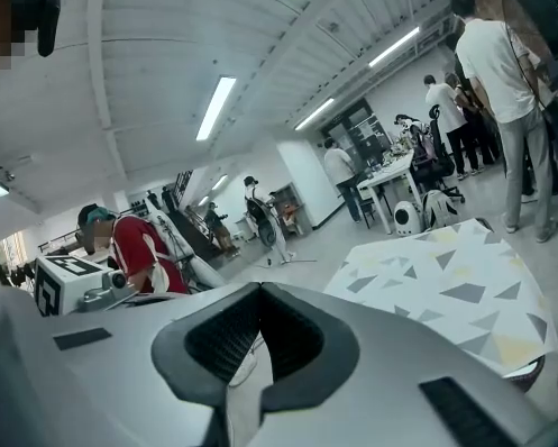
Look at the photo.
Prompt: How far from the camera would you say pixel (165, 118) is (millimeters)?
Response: 1934

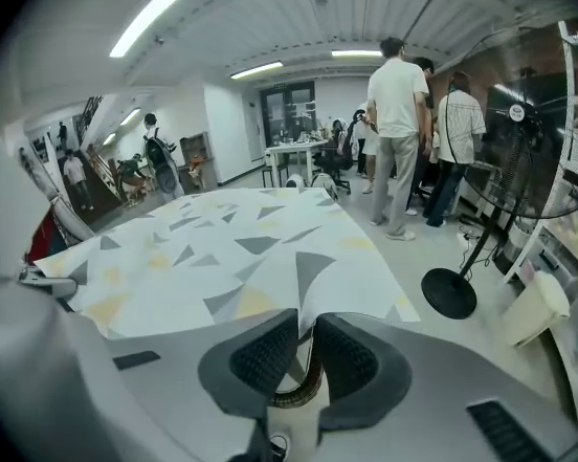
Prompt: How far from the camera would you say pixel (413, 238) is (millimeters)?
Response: 1276

